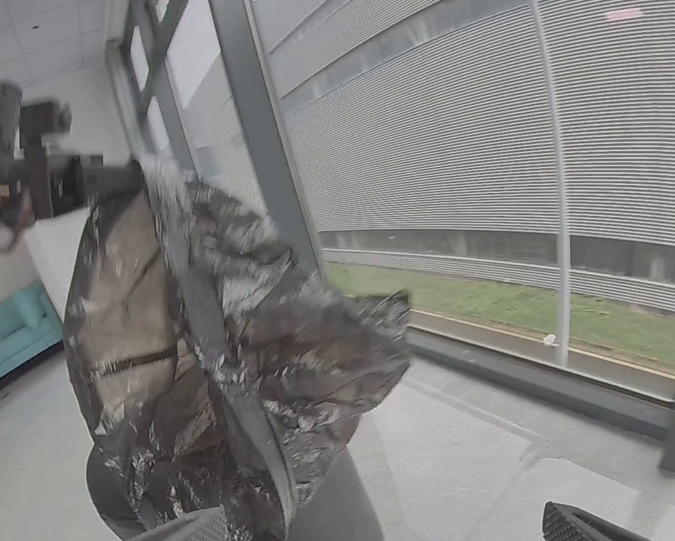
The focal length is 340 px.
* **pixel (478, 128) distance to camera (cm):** 74
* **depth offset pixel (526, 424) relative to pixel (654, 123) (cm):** 26
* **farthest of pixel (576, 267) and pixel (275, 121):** pixel (275, 121)
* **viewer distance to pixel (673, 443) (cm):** 40
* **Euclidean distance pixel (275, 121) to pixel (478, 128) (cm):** 95
